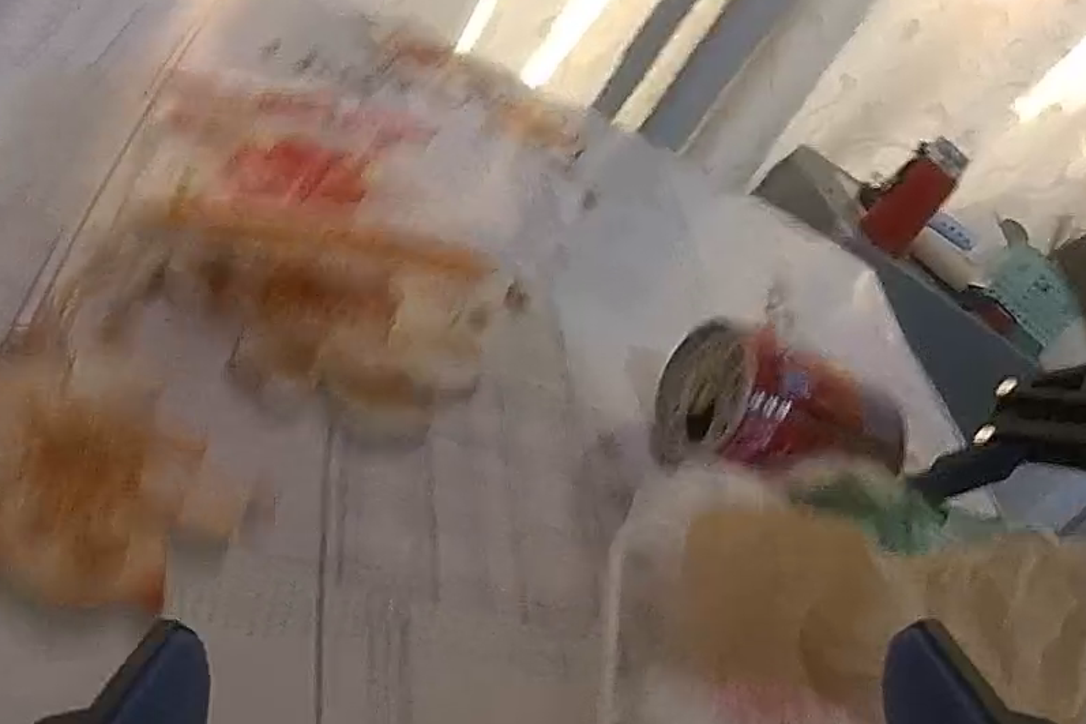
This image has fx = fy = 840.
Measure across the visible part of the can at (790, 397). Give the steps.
Actual size: about 9.4 cm
Edge pixels: (656, 390), (893, 404)
Size in the image = sqrt((893 - 656)^2 + (404 - 390)^2) = 237 px
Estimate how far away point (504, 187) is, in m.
0.409
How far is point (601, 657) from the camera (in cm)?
23.5
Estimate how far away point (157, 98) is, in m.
0.308
